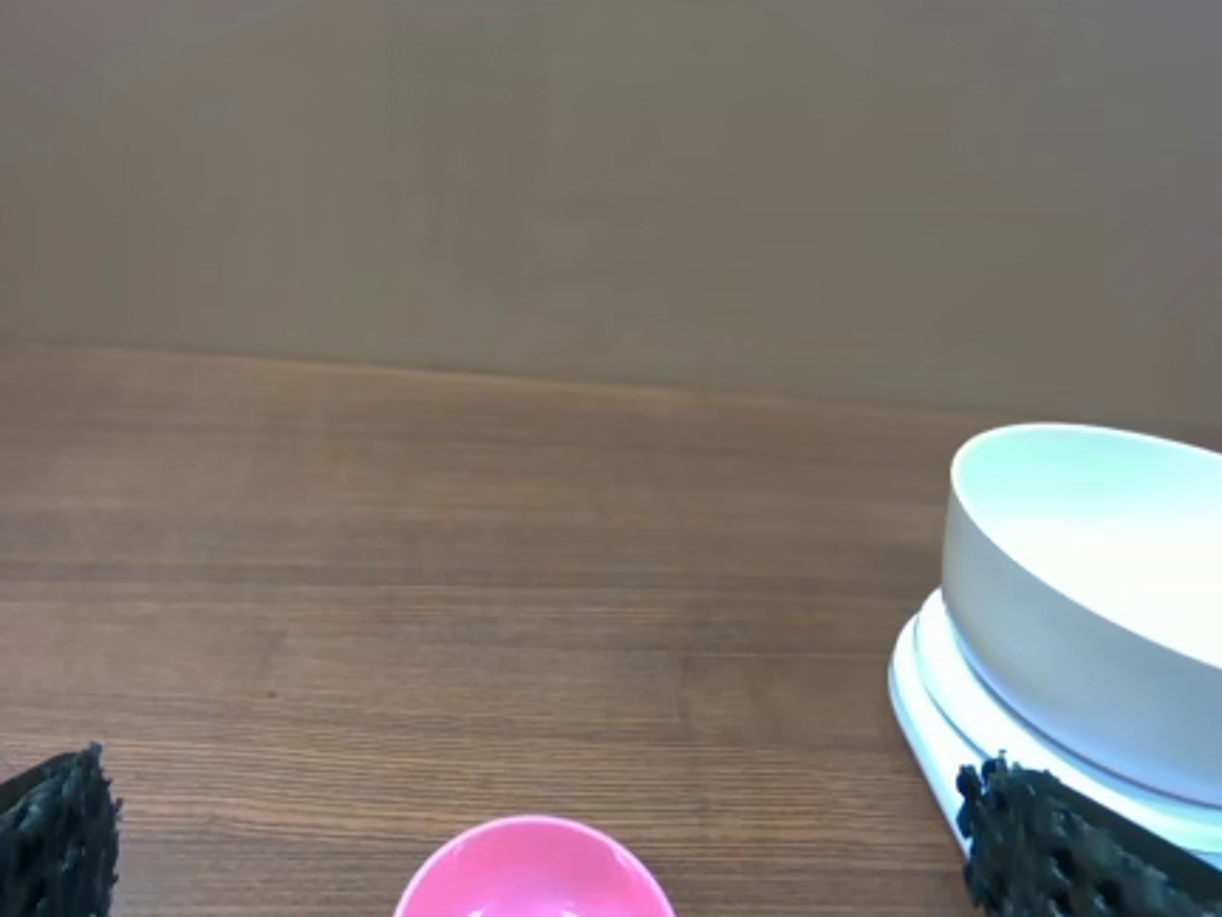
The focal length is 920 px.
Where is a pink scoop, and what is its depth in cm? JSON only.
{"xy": [533, 909], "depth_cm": 25.5}
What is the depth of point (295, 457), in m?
0.500
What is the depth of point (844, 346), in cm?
63.1
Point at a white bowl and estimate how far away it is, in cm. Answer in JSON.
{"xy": [1212, 624], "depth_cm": 36.4}
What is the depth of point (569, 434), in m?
0.554
